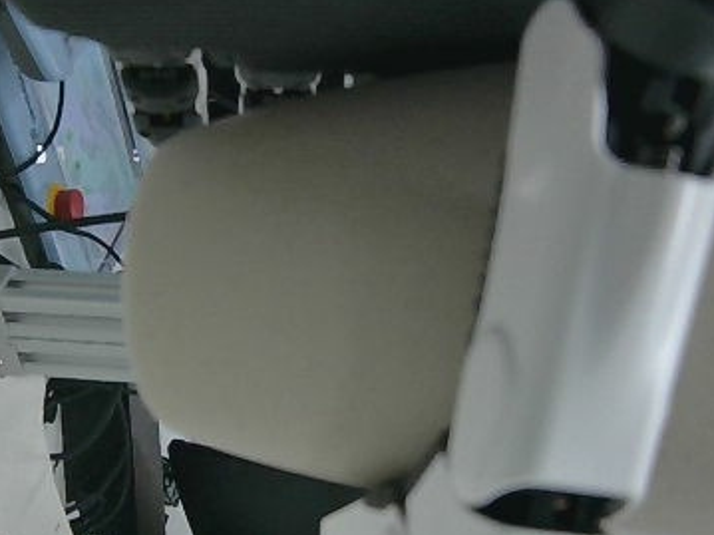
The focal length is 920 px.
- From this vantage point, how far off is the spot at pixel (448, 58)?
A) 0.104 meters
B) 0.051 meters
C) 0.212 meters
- A
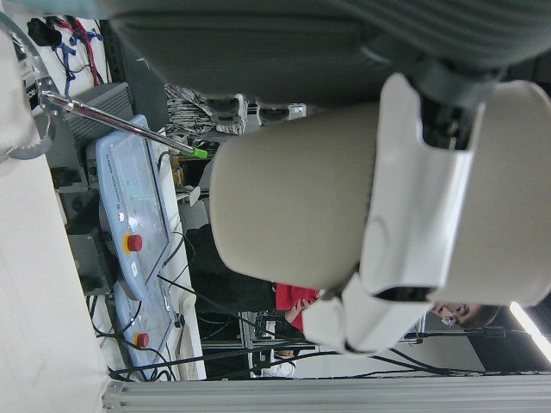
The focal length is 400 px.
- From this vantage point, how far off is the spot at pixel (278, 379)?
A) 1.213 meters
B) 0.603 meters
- B
